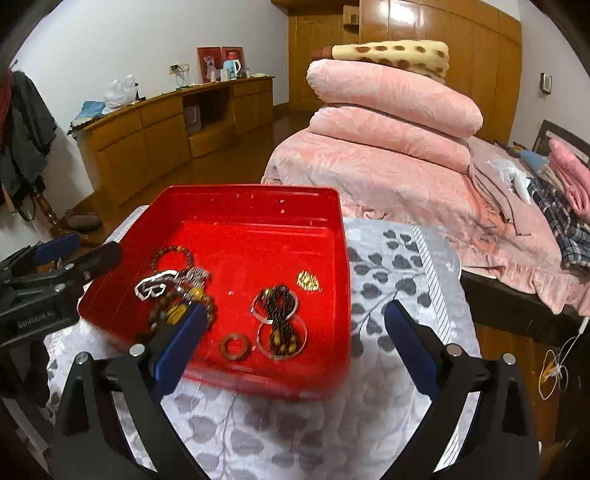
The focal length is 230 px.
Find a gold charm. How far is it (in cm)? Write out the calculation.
Location: (308, 282)
Endpoints: (298, 276), (320, 289)
Span in the image = sqrt((320 - 298)^2 + (289 - 276)^2) = 26 px
Real span: about 2.9 cm
Distance = focal length * real span / span in the image = 230 * 2.9 / 26 = 25.7 cm
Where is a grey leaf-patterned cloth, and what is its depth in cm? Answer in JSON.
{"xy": [347, 434], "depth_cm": 13.3}
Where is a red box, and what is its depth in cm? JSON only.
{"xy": [254, 237], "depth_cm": 30.8}
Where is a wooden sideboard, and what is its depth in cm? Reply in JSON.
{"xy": [134, 145], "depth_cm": 112.0}
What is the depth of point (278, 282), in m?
0.25
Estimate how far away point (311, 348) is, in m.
0.19
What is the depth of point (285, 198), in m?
0.29
